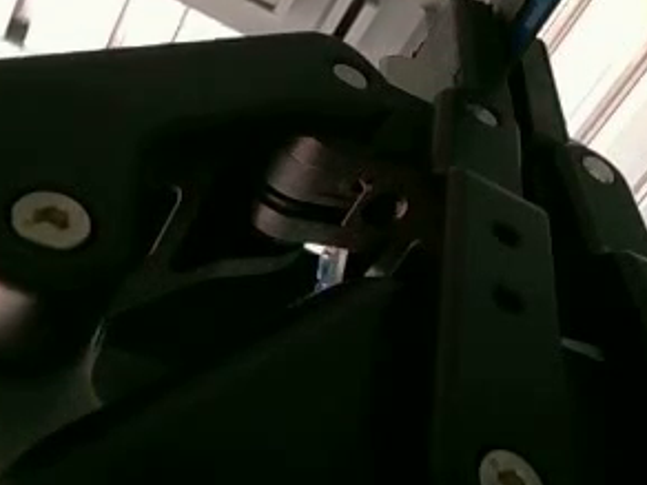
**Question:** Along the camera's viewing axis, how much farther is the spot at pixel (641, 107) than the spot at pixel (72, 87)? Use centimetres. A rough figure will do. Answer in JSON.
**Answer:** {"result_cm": 27}

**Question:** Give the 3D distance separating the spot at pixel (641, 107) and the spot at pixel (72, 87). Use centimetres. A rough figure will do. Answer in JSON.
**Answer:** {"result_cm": 32}

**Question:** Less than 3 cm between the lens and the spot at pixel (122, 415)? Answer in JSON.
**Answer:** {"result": false}

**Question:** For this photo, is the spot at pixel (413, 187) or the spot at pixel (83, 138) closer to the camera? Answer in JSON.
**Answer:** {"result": "spot at pixel (83, 138)"}

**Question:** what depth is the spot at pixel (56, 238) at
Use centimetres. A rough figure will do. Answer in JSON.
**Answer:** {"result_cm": 8}

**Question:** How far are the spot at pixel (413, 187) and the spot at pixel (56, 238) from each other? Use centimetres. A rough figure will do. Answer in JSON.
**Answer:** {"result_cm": 5}

